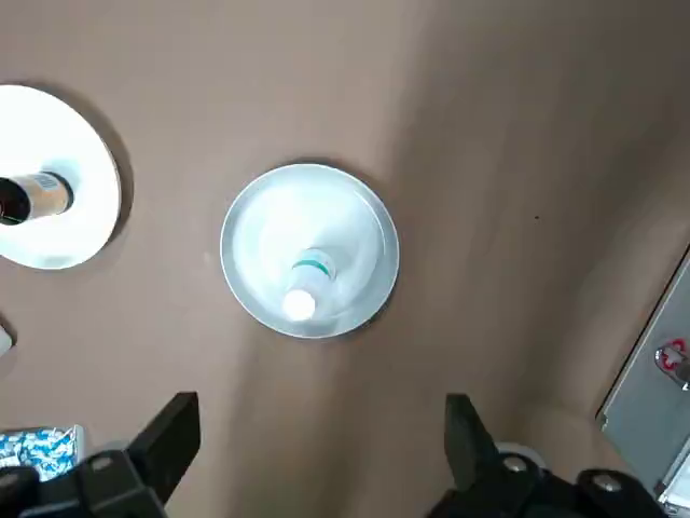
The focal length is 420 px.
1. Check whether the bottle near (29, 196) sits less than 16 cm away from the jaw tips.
No.
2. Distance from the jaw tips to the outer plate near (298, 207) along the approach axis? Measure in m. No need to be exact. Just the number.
0.28
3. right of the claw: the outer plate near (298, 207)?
No.
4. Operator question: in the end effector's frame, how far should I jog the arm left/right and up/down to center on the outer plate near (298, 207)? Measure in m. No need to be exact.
0.05 to the left and 0.07 up
